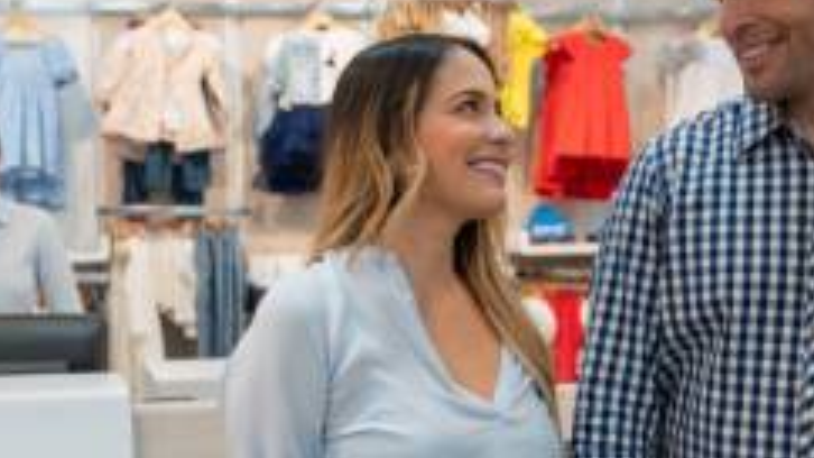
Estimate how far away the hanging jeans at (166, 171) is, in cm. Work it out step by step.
Endpoints: (121, 174), (211, 174)
True size ≈ 39.5 cm
Size in pixels = 211 - 121 = 90 px
Focal length ≈ 1420 px
Distance = focal length × true size / size in pixels = 1420 × 39.5 / 90 = 623.2 cm
